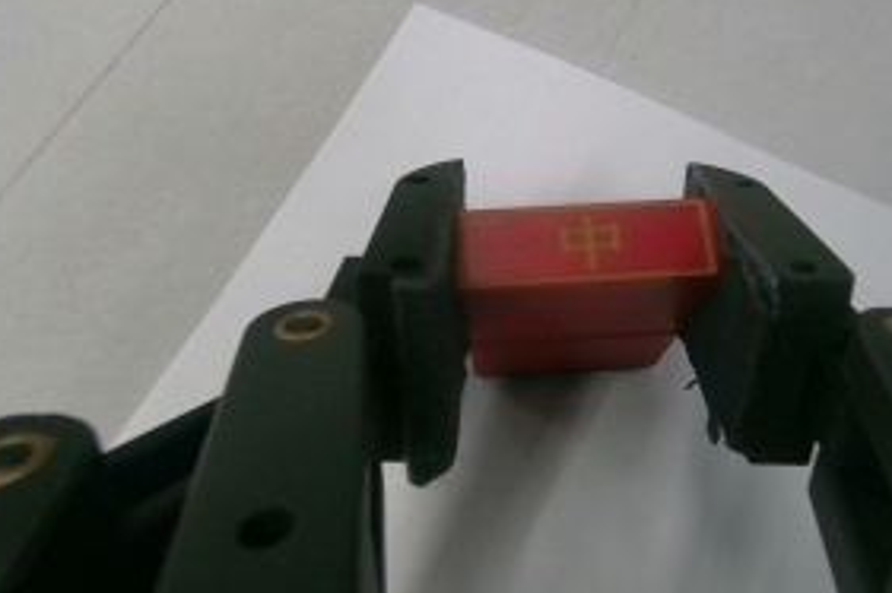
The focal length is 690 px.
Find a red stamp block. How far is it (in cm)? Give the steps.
Pixel: (585, 286)
Endpoints: (465, 293), (712, 280)
Size in the image = √((712 − 465)² + (293 − 280)²) = 247 px
Physical size ≈ 2.8 cm
Distance = focal length × physical size ÷ size in the image = 690 × 2.8 ÷ 247 = 7.8 cm
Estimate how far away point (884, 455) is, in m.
0.061
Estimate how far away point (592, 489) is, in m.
0.115
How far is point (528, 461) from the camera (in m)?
0.117
